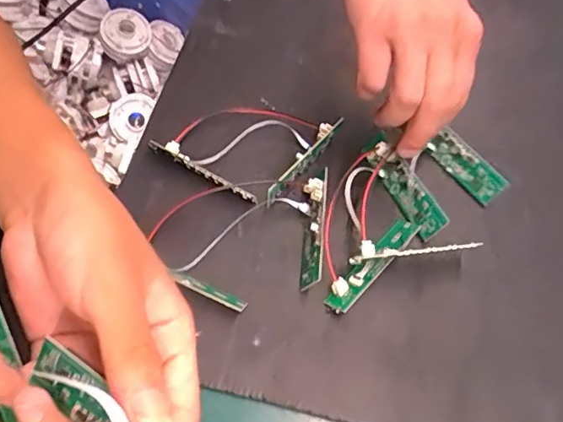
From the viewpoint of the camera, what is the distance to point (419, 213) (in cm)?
35.4

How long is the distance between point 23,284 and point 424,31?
0.799 ft

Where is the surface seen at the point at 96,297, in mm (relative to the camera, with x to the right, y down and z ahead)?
(-70, 33, 200)

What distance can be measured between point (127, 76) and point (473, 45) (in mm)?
564

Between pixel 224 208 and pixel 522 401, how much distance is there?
0.216 m

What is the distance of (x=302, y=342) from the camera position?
1.026 feet

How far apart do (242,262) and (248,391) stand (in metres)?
0.080

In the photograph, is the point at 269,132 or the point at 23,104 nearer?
the point at 23,104

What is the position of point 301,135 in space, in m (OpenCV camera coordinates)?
(0.014, -0.054, 0.381)

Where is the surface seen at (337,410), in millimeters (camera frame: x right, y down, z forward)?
(31, 112, 300)

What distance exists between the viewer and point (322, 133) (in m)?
0.370

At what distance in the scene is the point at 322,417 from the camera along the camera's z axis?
30.1 centimetres

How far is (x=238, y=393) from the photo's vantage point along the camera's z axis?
0.990 ft

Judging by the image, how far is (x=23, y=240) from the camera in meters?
0.241

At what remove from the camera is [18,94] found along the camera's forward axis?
11.65 inches

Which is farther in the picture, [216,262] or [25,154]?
[216,262]

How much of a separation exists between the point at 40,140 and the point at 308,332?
0.182 meters

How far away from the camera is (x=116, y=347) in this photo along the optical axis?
19.1cm

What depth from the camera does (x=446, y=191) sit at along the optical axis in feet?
1.249

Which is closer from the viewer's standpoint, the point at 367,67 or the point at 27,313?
the point at 27,313

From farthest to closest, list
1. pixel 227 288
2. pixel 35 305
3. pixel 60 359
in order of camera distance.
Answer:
pixel 227 288 → pixel 35 305 → pixel 60 359

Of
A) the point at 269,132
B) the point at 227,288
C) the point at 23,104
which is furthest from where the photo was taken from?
the point at 269,132
